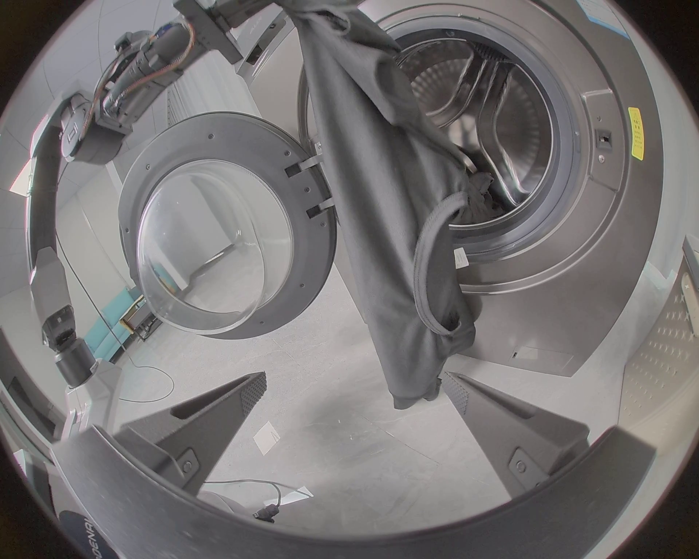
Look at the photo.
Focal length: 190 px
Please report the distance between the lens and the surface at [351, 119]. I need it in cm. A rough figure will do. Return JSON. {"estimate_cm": 12}
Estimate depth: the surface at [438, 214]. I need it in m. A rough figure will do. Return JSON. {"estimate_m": 0.15}
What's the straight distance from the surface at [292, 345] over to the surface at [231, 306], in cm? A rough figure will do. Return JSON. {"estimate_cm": 39}
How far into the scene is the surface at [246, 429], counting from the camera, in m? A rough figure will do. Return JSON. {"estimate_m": 0.45}
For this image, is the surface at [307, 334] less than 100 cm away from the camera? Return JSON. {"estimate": true}
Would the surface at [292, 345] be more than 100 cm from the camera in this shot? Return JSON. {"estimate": false}
